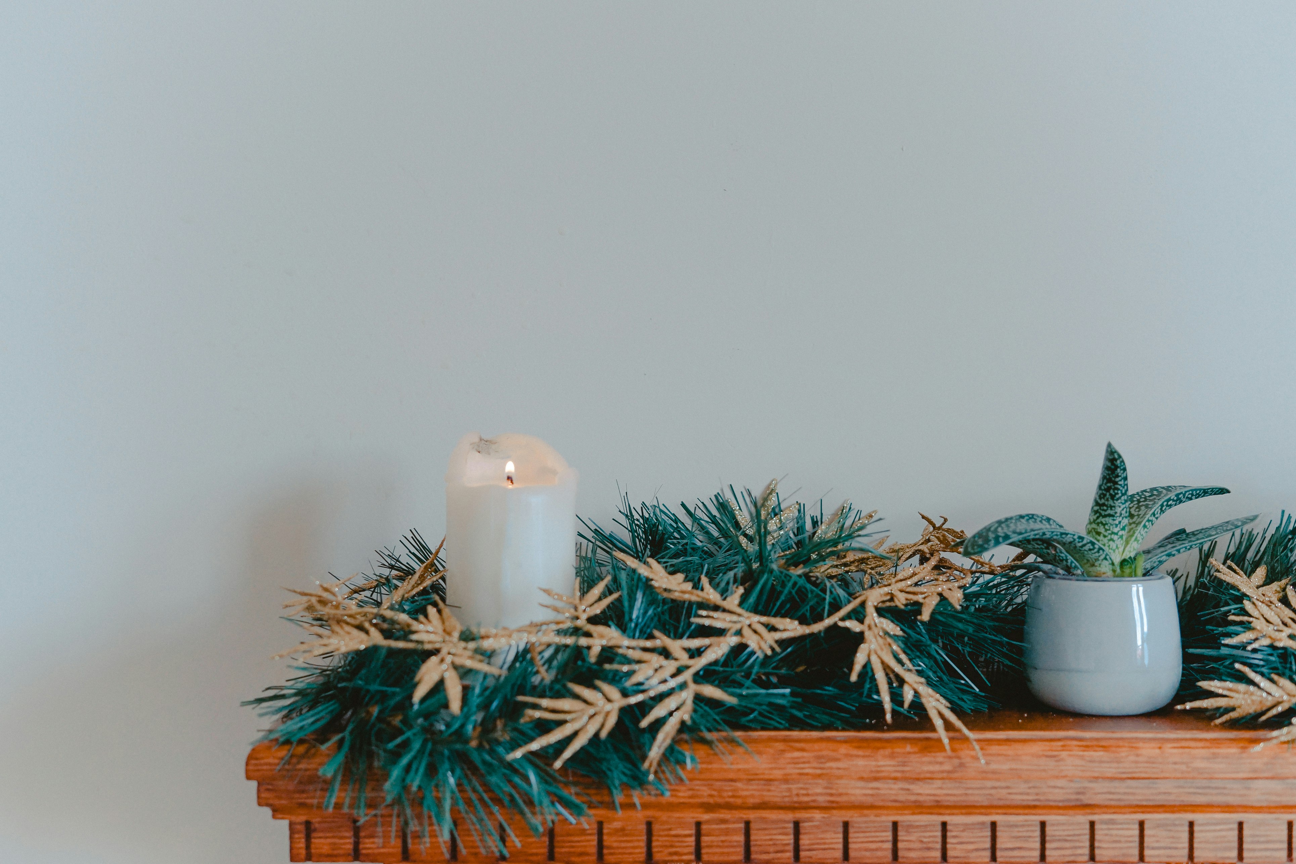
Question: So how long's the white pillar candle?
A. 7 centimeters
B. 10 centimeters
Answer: B

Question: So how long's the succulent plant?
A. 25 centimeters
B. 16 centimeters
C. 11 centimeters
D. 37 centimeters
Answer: B

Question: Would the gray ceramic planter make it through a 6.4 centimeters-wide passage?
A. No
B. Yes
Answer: A

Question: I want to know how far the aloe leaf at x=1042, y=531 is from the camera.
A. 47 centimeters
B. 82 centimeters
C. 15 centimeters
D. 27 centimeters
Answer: A

